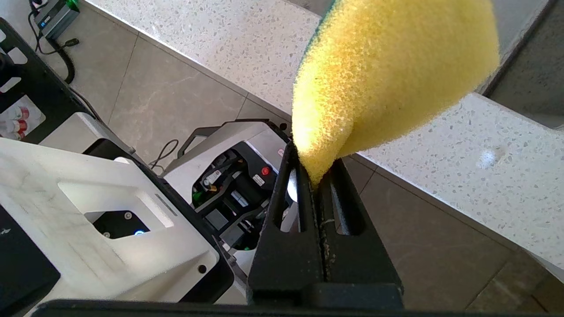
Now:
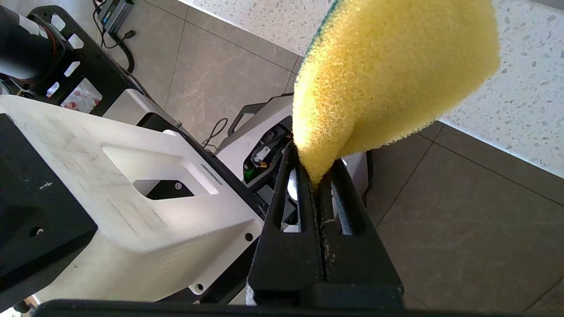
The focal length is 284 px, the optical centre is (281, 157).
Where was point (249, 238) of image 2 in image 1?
[202, 270]
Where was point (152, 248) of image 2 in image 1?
[115, 292]
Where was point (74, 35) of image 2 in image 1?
[16, 49]
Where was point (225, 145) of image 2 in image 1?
[174, 167]
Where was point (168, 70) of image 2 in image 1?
[114, 84]
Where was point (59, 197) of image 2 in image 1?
[18, 245]
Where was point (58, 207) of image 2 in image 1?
[16, 256]
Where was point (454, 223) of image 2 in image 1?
[392, 247]
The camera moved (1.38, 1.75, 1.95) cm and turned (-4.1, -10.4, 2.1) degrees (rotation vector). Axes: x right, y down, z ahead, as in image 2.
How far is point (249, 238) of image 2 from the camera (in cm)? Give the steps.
In image 1: (202, 270)
Lens distortion: small
Corrected for the turn = (202, 270) rotated by (4.1, 10.4, -2.1) degrees = (260, 246)
Parallax in x = 260 - 249 = 11 px
Pixels from centre = 260 - 281 = -21 px
Depth = (focal length * move right - pixels from centre * move ahead) / parallax = (284 * 1.38 - (-21) * 1.95) / 11 = (391.92 - (-40.95)) / 11 = 432.87 / 11 = 39.4 cm
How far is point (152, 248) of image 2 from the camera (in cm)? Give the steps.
In image 1: (115, 292)
Lens distortion: small
Corrected for the turn = (115, 292) rotated by (4.1, 10.4, -2.1) degrees = (186, 263)
Parallax in x = 186 - 152 = 34 px
Pixels from centre = 186 - 281 = -95 px
Depth = (focal length * move right - pixels from centre * move ahead) / parallax = (284 * 1.38 - (-95) * 1.95) / 34 = (391.92 - (-185.25)) / 34 = 577.17 / 34 = 17.0 cm
